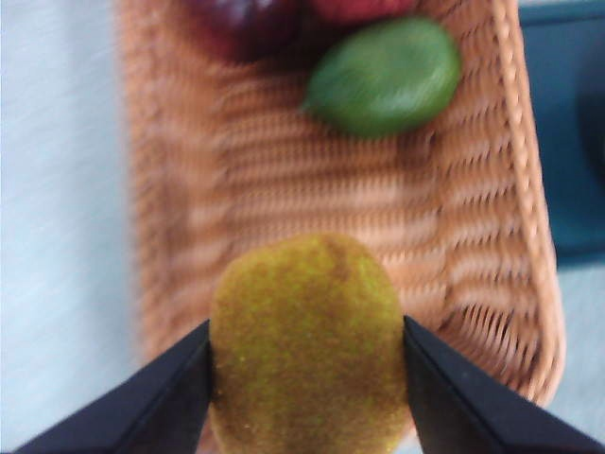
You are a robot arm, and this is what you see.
Prompt: Looking at this photo, what's the depth of the orange-brown fruit at (309,343)?
Response: 10.2 centimeters

Prompt: At what distance from the camera does the dark purple fruit at (244,21) appear?
Response: 22.5 centimeters

Prompt: between point (312,387) and the green fruit at (385,77) which is further from camera
Response: the green fruit at (385,77)

Prompt: What is the depth value of point (538,67)?
Response: 27.8 centimeters

Prompt: Which of point (503,193) and point (570,90) is the camera farther from?
Response: point (570,90)

